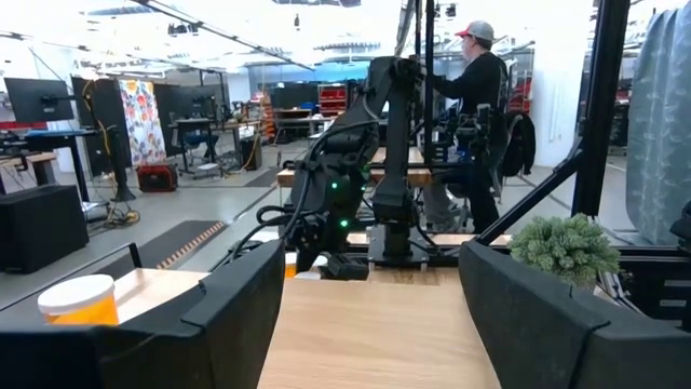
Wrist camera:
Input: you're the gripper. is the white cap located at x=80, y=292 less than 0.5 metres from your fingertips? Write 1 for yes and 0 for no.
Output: 1
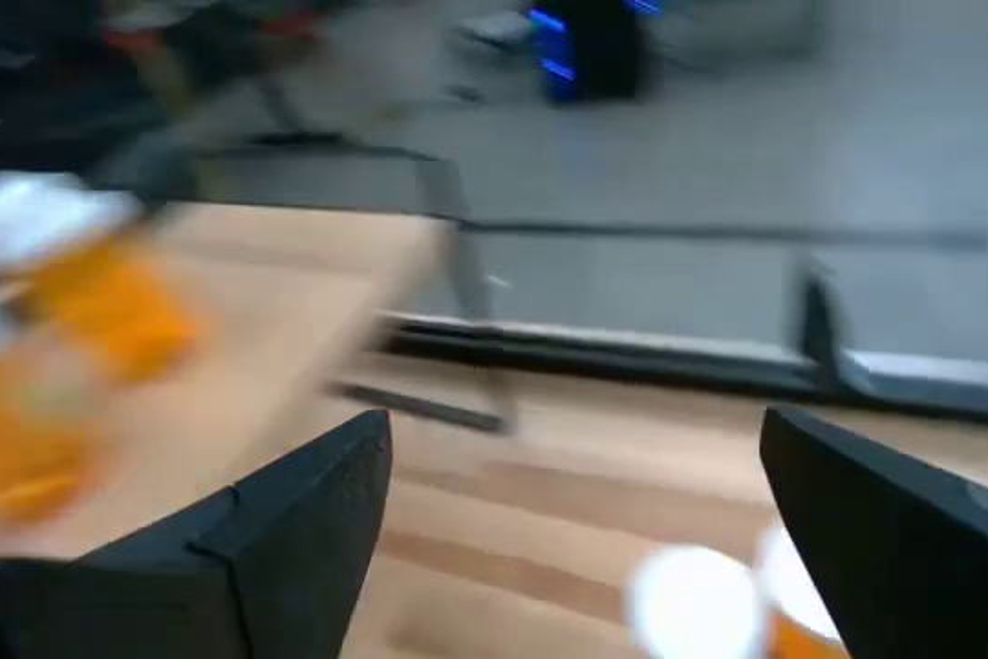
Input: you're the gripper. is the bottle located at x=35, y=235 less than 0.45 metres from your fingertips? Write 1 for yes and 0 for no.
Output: 1
